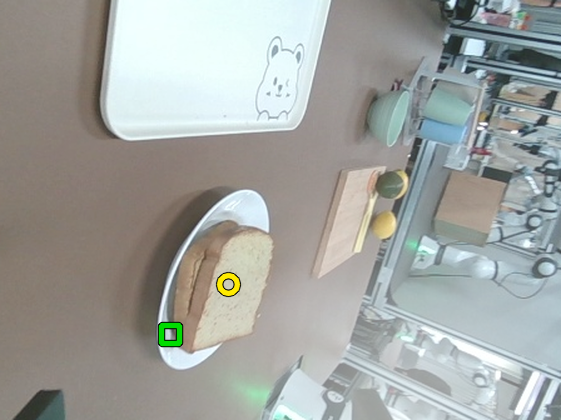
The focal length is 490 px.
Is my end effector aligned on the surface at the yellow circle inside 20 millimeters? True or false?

False

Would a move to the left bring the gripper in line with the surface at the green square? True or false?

True

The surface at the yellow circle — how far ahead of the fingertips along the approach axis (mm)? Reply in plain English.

Projected onto the approach axis, the distance from the fingertips to the surface at the yellow circle comes to 363 millimeters.

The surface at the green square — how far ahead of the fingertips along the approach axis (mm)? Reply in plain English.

Only counting the approach direction, the surface at the green square is forward of the fingertip plane by 366 millimeters.

